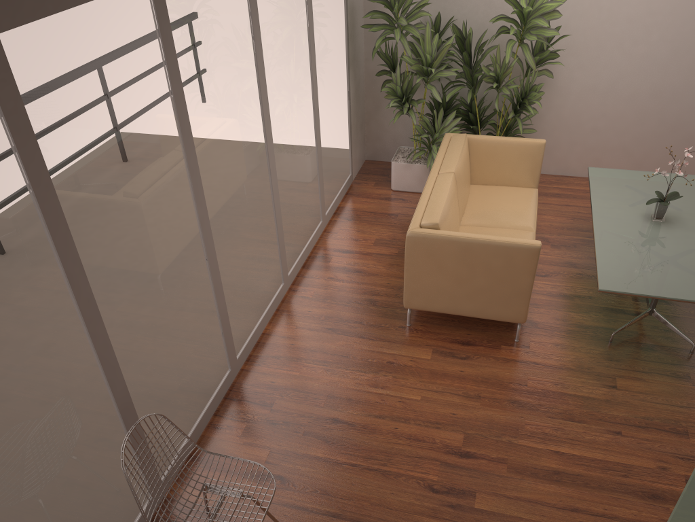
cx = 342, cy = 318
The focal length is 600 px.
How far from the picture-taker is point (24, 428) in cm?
223

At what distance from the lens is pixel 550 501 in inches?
127

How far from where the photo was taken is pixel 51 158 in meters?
2.17

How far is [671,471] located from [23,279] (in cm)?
337

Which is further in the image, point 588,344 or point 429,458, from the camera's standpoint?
point 588,344

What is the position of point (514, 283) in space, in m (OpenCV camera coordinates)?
(1.13, -0.24, 3.97)

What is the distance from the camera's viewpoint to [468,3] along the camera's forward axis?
5.59m

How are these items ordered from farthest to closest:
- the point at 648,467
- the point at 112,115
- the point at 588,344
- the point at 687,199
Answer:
the point at 687,199
the point at 588,344
the point at 648,467
the point at 112,115

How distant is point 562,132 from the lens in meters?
6.06

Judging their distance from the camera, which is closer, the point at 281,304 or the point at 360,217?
the point at 281,304

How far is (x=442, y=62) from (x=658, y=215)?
8.48ft

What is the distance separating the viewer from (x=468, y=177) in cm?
501

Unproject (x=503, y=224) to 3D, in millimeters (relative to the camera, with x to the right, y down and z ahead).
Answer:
(1277, -750, 4755)

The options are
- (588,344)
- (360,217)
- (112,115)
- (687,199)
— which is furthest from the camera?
(360,217)

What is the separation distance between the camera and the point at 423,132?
5883 mm

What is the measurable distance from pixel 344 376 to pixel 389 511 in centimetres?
108

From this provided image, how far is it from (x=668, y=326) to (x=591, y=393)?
2.87ft

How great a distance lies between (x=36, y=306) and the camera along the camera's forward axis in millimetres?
2203

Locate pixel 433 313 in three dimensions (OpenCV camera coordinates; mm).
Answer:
(686, -42, 4553)

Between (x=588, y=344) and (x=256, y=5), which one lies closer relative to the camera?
(x=256, y=5)

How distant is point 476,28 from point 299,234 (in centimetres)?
273

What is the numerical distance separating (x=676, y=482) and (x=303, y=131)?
137 inches

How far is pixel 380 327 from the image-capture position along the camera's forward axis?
14.6 ft
